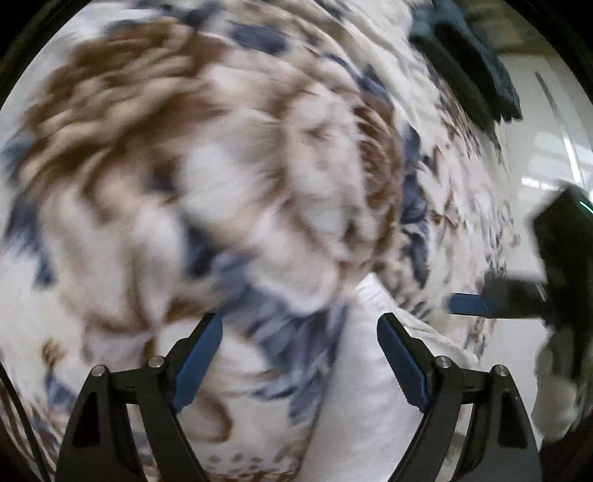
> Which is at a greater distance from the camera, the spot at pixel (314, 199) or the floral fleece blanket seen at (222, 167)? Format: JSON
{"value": "spot at pixel (314, 199)"}
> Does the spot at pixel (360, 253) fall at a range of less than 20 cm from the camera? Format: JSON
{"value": true}
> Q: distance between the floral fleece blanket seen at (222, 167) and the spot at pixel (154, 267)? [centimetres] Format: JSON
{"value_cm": 5.6}
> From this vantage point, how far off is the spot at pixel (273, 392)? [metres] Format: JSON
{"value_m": 0.116}
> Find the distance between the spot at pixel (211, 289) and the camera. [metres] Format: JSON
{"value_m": 0.098}
